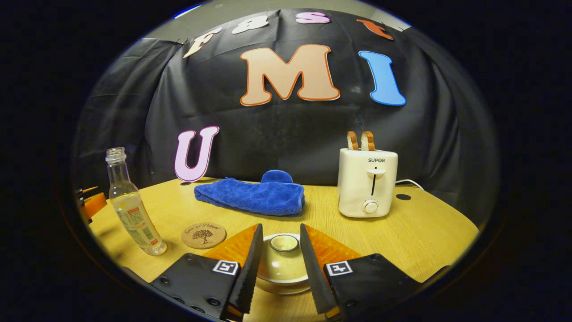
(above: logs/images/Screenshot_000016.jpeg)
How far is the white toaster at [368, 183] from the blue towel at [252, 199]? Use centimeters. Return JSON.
{"answer_cm": 28.2}
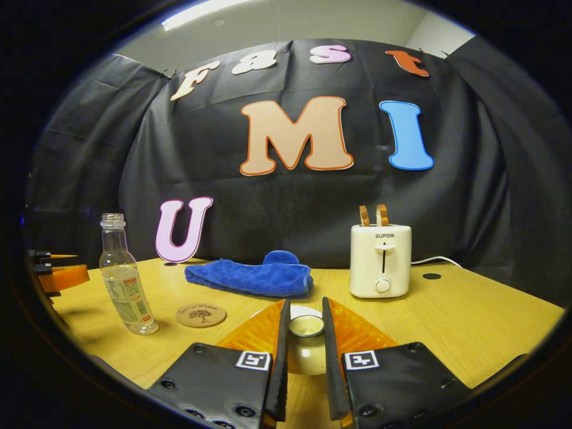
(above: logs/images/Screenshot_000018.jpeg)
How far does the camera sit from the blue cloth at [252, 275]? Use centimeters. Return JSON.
{"answer_cm": 45.8}
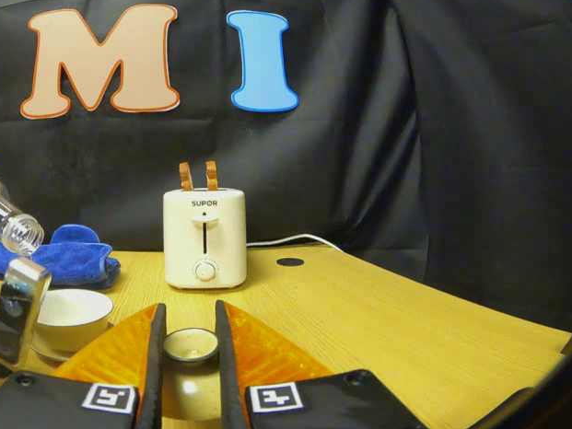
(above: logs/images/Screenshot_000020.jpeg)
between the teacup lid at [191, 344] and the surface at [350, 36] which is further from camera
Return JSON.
{"answer": "surface at [350, 36]"}
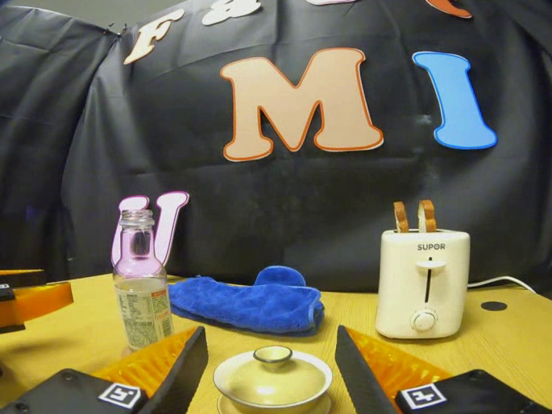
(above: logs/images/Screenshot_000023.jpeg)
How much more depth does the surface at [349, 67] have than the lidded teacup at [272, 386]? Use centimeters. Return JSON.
{"answer_cm": 41.5}
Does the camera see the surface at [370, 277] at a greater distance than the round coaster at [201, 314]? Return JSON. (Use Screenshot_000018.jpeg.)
{"answer": true}
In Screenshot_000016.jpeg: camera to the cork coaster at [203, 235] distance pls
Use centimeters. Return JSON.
{"answer_cm": 22.2}
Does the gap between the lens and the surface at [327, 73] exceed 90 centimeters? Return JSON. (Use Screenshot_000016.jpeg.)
{"answer": false}
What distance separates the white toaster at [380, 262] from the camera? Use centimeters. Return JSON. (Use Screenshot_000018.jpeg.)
{"answer_cm": 33.6}
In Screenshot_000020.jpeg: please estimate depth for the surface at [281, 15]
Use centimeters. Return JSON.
{"answer_cm": 66.6}
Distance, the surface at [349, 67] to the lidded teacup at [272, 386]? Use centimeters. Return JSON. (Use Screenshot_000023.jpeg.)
{"answer_cm": 71.6}
